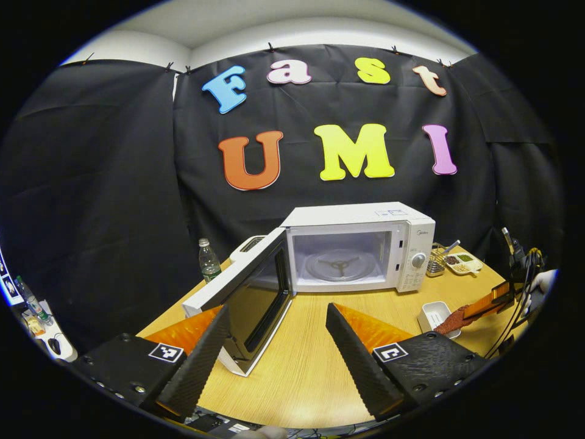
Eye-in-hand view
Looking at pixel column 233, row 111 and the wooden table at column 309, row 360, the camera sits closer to the wooden table at column 309, row 360.
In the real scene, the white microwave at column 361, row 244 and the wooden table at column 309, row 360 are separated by 502 mm, point to point.
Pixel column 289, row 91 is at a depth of 737 mm.
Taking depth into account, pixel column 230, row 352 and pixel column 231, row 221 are 704 mm apart.
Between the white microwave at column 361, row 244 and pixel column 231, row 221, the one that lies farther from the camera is pixel column 231, row 221.
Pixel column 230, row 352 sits 214 mm from the camera.
